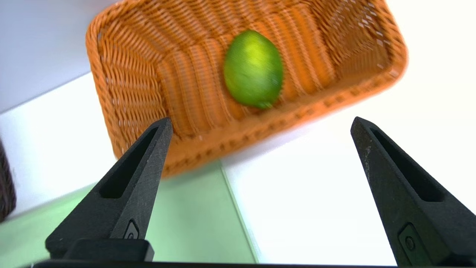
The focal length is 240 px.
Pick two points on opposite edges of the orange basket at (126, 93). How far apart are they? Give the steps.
True size: about 29.9 cm
Edges: (99, 102), (392, 16)
Size in the image = sqrt((392 - 99)^2 + (102 - 16)^2) = 305 px
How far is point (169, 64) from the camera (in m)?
0.334
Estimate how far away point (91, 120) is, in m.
0.357
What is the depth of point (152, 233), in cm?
31.8
